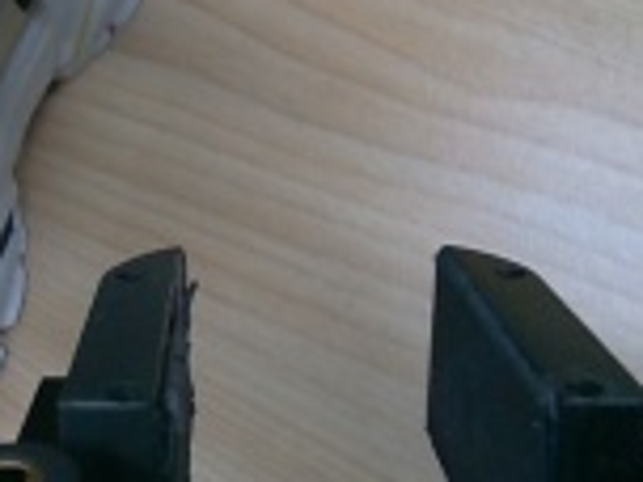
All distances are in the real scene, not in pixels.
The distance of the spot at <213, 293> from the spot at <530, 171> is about 7.3 cm.
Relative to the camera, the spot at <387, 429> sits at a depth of 18.6 cm.
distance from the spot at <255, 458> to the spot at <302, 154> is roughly 6.7 cm
